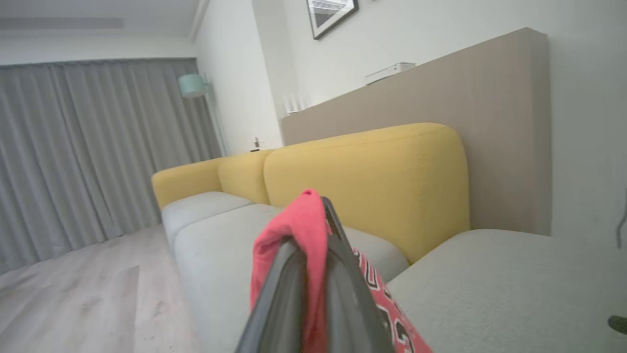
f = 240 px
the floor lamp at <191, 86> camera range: 272.6 centimeters.
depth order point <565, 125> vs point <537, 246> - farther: Point <565, 125>.
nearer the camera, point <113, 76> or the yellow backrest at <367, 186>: The yellow backrest at <367, 186>.
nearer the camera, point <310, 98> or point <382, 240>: Point <382, 240>.
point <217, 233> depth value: 108.4 centimeters.
